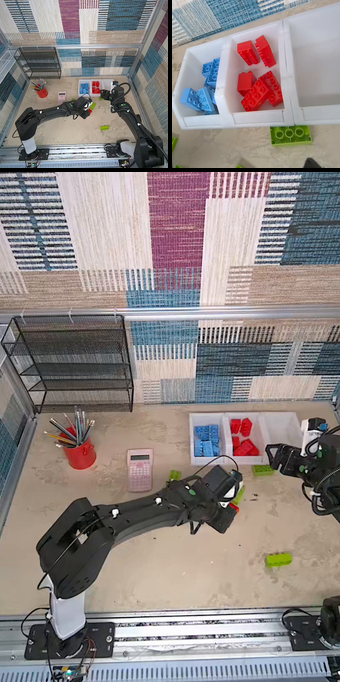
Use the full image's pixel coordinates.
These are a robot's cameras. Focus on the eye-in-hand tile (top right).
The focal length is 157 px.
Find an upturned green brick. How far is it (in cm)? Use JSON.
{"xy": [290, 135], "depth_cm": 26.3}
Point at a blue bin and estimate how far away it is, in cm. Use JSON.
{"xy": [187, 59], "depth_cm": 38.3}
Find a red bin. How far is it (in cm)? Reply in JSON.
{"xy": [256, 117], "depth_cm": 27.5}
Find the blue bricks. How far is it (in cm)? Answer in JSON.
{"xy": [196, 98], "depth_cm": 35.8}
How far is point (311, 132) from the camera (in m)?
0.266
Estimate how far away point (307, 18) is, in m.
0.287
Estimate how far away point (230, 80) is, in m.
0.310
